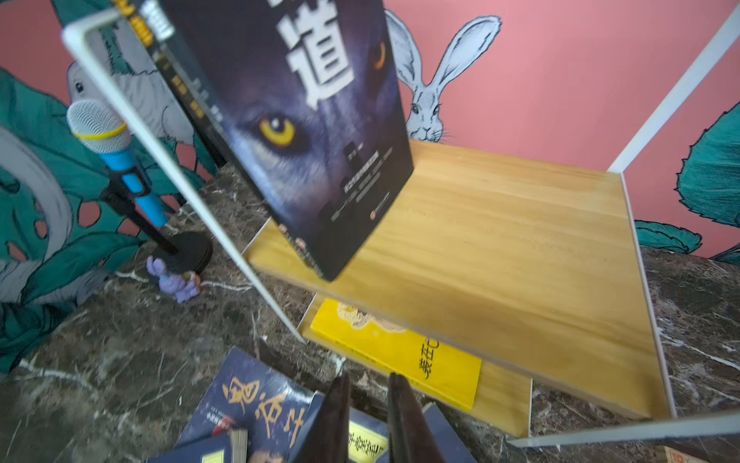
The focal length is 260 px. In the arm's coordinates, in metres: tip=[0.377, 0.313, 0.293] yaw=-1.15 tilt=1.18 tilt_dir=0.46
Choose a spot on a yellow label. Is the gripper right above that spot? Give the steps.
Yellow label: pixel (368, 444)
Going straight down, the gripper lands at: (376, 421)
Offset right in the image: about -0.021 m
Offset up in the image: about 0.006 m, after correcting for the viewing angle (in raw pixels, the point is below the landing spot)
Image right, in the arm's axes = (cos(yaw), sin(yaw)) = (cos(-1.15), sin(-1.15)) = (0.408, -0.913)
Image up, in the arm's axes = (-sin(yaw), cos(yaw)) = (0.913, 0.408)
Move = offset right * image right + offset up * image up = -0.021 * (0.408, -0.913) + 0.006 * (0.913, 0.408) = (-0.003, 0.022) m
Target = tip + move = (0.377, 0.313) + (-0.003, 0.022) = (0.374, 0.335) m
Distance to move = sqrt((-0.003)^2 + 0.022^2) = 0.022 m
Lined up (within 0.02 m)? 0.022 >= 0.02, so no
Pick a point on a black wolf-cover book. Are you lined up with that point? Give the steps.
Black wolf-cover book: pixel (299, 93)
Going straight down, the gripper lands at: (376, 421)
Offset right in the image: about -0.031 m
Offset up in the image: about 0.129 m
Image right, in the arm's axes = (cos(yaw), sin(yaw)) = (cos(-1.15), sin(-1.15)) = (0.408, -0.913)
Image up, in the arm's axes = (-sin(yaw), cos(yaw)) = (0.913, 0.408)
Move = offset right * image right + offset up * image up = -0.031 * (0.408, -0.913) + 0.129 * (0.913, 0.408) = (0.105, 0.081) m
Target = tip + move = (0.377, 0.313) + (0.105, 0.081) = (0.482, 0.394) m
Distance to move = sqrt(0.105^2 + 0.081^2) = 0.133 m
Lined up (within 0.02 m)? 0.133 >= 0.02, so no
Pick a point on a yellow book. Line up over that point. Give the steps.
Yellow book: pixel (440, 370)
Going straight down, the gripper lands at: (376, 421)
Offset right in the image: about 0.066 m
Offset up in the image: about 0.067 m
Image right, in the arm's axes = (cos(yaw), sin(yaw)) = (cos(-1.15), sin(-1.15)) = (0.408, -0.913)
Image up, in the arm's axes = (-sin(yaw), cos(yaw)) = (0.913, 0.408)
Move = offset right * image right + offset up * image up = 0.066 * (0.408, -0.913) + 0.067 * (0.913, 0.408) = (0.088, -0.033) m
Target = tip + move = (0.377, 0.313) + (0.088, -0.033) = (0.465, 0.280) m
Distance to move = sqrt(0.088^2 + (-0.033)^2) = 0.094 m
Lined up already (within 0.02 m)? 0.094 >= 0.02, so no
